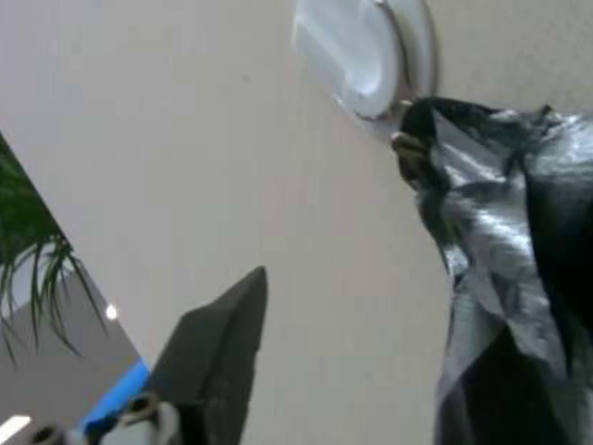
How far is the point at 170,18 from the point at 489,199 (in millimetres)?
193

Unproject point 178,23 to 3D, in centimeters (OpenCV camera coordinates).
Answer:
(-5.6, -7.3, 23.6)

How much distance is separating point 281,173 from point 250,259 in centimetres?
7.3

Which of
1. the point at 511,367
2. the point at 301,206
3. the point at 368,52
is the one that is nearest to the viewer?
the point at 511,367

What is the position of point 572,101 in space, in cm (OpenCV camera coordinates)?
(6.6, -2.2, 10.3)

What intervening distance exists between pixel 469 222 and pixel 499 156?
0.012 metres

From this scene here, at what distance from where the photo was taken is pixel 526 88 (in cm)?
11.1

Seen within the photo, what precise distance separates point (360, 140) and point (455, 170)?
0.066 m

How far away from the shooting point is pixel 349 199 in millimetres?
183

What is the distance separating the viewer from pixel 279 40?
0.593 ft

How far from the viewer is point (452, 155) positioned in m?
0.103

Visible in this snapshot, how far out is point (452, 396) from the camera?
10.1cm

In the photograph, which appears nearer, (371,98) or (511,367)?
(511,367)

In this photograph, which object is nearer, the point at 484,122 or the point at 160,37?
the point at 484,122

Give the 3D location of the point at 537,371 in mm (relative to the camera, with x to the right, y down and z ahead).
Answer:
(51, 24, 91)

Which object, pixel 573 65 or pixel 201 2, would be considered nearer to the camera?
pixel 573 65

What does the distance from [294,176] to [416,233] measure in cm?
6.6

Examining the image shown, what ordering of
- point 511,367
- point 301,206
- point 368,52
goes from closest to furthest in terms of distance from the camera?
point 511,367
point 368,52
point 301,206

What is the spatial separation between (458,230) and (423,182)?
0.63 inches

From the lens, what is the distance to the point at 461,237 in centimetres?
9.8

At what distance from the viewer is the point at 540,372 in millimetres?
91

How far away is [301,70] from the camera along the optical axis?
176 mm

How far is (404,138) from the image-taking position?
0.118 m
